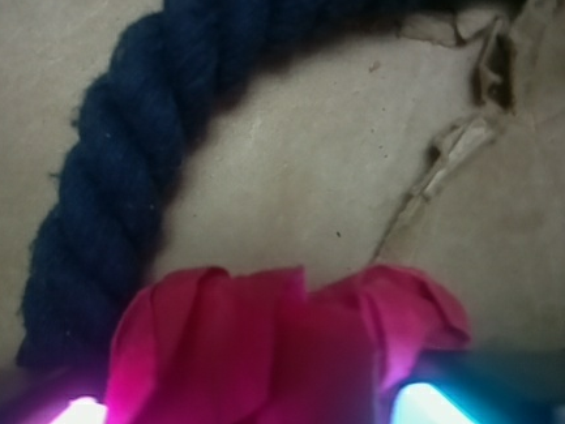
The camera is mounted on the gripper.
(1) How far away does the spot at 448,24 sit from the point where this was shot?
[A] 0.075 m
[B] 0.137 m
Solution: [A] 0.075 m
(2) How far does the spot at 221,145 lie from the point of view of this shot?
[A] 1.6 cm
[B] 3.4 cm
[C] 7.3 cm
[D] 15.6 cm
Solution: [C] 7.3 cm
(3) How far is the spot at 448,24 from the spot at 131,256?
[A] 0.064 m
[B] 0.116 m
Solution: [A] 0.064 m
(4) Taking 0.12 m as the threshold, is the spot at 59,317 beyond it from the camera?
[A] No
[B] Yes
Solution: [A] No
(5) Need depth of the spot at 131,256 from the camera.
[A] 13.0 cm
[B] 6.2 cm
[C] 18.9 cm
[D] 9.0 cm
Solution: [B] 6.2 cm
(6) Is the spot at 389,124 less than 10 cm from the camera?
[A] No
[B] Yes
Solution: [B] Yes
